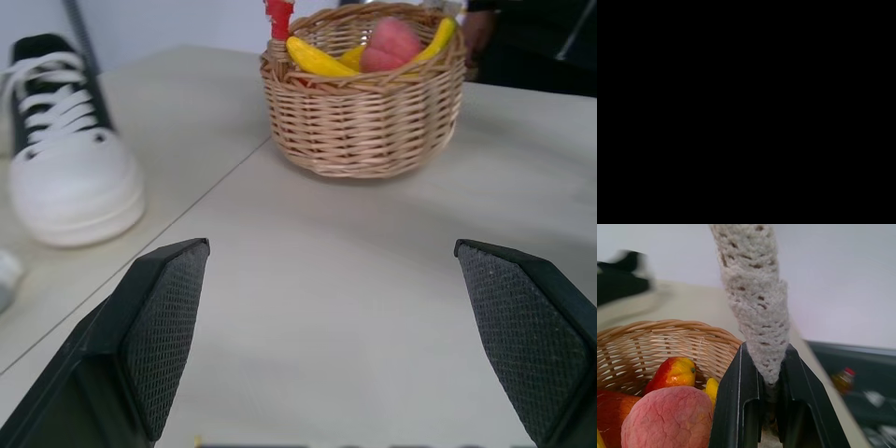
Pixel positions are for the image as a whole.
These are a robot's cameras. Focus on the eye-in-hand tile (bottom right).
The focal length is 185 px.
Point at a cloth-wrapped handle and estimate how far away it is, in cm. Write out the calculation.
Location: (758, 312)
Edges: (733, 312), (787, 298)
Span in pixels = sqrt((787 - 733)^2 + (312 - 298)^2) = 56 px
Actual span: about 1.8 cm
Distance from the camera = focal length * actual span / span in pixels = 185 * 1.8 / 56 = 5.9 cm
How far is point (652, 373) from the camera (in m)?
0.219
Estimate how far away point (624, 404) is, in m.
0.170
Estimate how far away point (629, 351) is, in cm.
20.2
